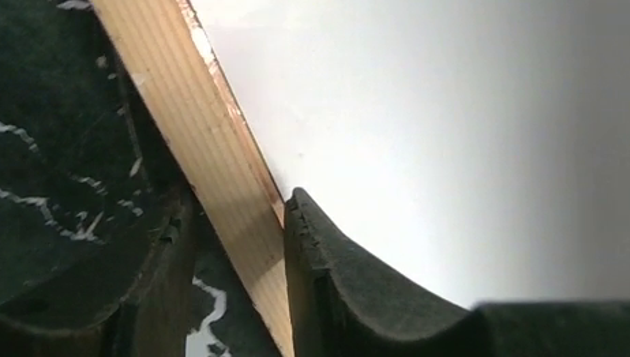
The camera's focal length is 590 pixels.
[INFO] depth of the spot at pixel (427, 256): 198 millimetres
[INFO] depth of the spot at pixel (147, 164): 145 millimetres
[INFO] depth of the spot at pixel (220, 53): 138 millimetres
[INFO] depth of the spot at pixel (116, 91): 133 millimetres
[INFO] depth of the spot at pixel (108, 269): 89 millimetres
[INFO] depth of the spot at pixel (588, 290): 241 millimetres
